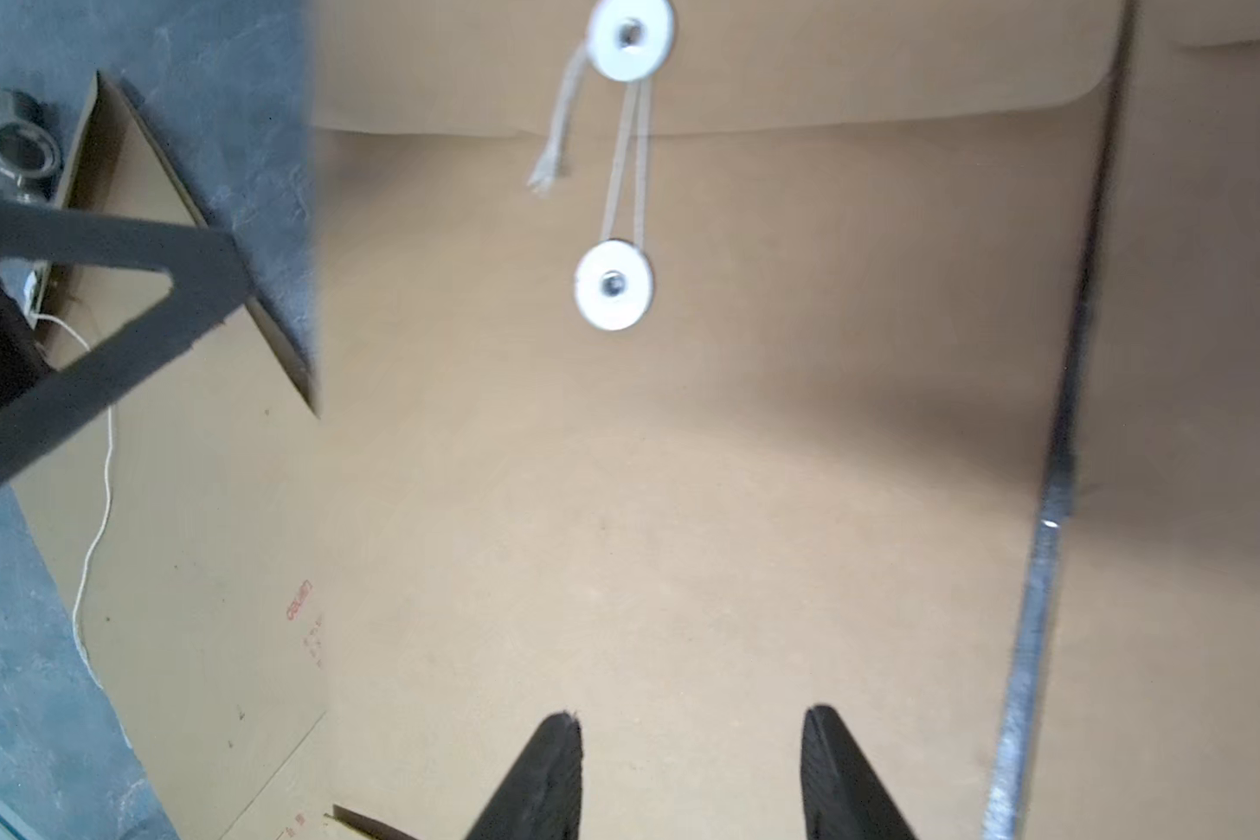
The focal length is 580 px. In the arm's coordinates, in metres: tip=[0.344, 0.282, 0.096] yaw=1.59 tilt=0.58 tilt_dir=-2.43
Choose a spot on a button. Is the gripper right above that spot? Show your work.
Button: pixel (612, 277)
Spot straight below the gripper: (801, 611)
Gap right in the picture ~ -0.060 m
Gap up in the picture ~ 0.094 m
Picture right, in the arm's axes = (cos(yaw), sin(yaw)) = (cos(1.59), sin(1.59)) = (-0.019, 1.000)
Picture up, in the arm's axes = (-sin(yaw), cos(yaw)) = (-1.000, -0.019)
Move = gap right * picture right + gap up * picture up = -0.060 * (-0.019, 1.000) + 0.094 * (-1.000, -0.019) = (-0.093, -0.062) m
Target = tip + move = (0.344, 0.282) + (-0.093, -0.062) = (0.251, 0.220) m
Distance to move = sqrt((-0.093)**2 + (-0.062)**2) = 0.112 m
Lined up (within 0.02 m)? 0.112 >= 0.02, so no
